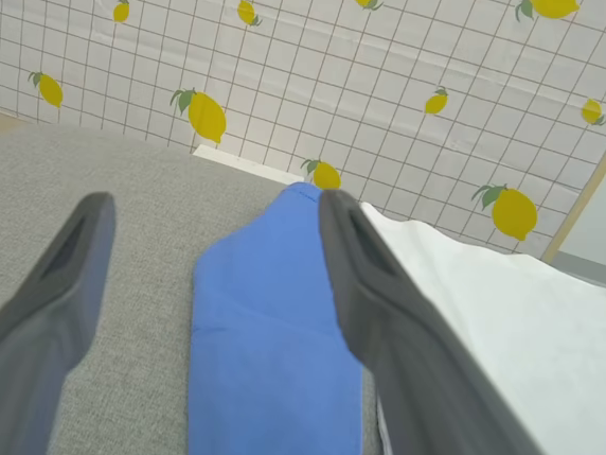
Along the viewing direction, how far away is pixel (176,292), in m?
Estimated at 0.325 meters.
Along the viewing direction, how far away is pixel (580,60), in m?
Estimated at 0.898 meters.
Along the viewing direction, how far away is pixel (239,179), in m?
Estimated at 0.489 meters.
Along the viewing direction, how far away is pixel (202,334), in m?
Estimated at 0.293 meters.
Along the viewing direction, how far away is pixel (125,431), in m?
Estimated at 0.241 meters.
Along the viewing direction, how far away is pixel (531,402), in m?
Estimated at 0.341 meters.
